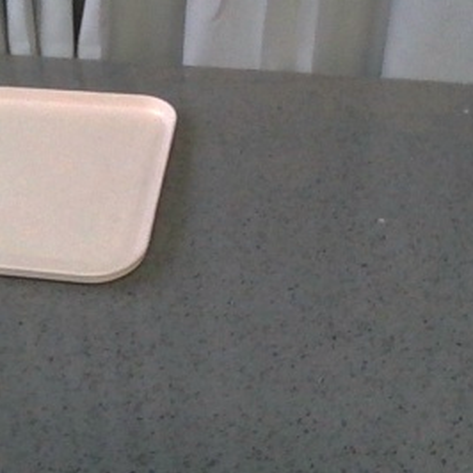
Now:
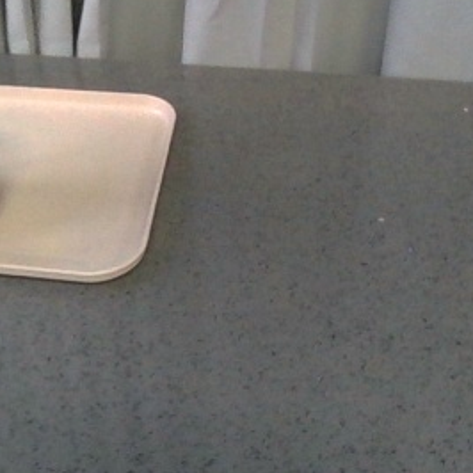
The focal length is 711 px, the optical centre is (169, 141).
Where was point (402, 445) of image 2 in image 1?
[403, 446]
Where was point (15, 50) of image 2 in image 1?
[16, 51]
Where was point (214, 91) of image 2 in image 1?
[214, 92]
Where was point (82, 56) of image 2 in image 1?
[83, 57]
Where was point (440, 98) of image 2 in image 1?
[440, 100]
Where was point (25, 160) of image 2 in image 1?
[26, 161]
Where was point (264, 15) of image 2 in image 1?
[264, 16]
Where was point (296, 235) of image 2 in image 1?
[296, 236]
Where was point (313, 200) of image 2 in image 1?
[314, 201]
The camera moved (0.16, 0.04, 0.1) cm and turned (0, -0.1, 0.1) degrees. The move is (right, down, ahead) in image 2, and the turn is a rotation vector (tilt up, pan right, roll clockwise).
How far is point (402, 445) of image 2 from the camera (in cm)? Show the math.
In image 1: (403, 446)
Lens distortion: small
Without the rotation = (403, 446) rotated by (0, 0.1, -0.1) degrees = (405, 446)
Shift in x = 405 - 402 = 3 px, too small to triangulate
Depth by eye ≈ 34.7 cm
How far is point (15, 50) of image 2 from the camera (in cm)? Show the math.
In image 1: (16, 51)
Lens distortion: small
Without the rotation = (16, 51) rotated by (0, 0.1, -0.1) degrees = (17, 51)
Shift in x = 17 - 15 = 2 px, too small to triangulate
Depth by eye ≈ 73.7 cm
